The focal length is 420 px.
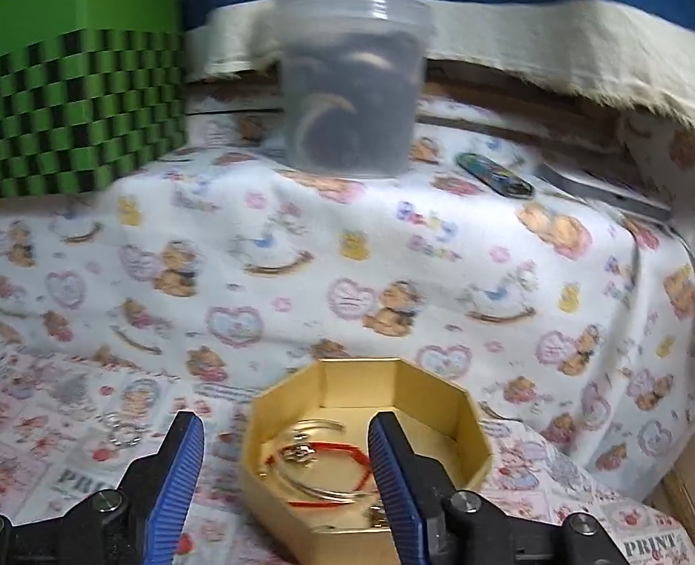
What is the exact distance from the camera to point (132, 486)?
72 mm

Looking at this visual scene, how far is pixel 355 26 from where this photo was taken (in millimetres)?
182

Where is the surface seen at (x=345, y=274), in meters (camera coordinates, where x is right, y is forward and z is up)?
(-0.001, 0.231, 0.005)

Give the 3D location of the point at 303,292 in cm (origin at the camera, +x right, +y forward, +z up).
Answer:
(-2.5, 23.6, -0.6)

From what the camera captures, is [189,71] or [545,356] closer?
[545,356]

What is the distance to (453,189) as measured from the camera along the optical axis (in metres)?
0.219

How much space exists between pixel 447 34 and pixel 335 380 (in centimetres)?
24.7

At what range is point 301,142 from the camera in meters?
0.221

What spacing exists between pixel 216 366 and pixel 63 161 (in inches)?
6.47

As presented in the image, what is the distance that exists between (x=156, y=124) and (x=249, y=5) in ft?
0.341

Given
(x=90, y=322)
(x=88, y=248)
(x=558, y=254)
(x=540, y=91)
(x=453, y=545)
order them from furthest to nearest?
(x=540, y=91)
(x=90, y=322)
(x=88, y=248)
(x=558, y=254)
(x=453, y=545)

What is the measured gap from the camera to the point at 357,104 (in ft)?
0.670

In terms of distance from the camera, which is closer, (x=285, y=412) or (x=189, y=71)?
(x=285, y=412)

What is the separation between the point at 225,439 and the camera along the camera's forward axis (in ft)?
0.735

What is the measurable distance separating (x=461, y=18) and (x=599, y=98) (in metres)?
0.121

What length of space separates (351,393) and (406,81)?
0.187 meters

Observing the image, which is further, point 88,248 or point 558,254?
point 88,248

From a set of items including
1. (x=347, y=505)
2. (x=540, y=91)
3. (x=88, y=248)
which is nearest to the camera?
(x=347, y=505)

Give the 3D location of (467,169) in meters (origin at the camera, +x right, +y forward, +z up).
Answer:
(0.084, 0.270, 0.078)

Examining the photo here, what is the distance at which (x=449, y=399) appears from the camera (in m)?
0.225

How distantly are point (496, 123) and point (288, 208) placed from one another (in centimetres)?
18.7

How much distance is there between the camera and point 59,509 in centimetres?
15.4

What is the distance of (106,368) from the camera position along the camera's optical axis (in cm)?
26.1
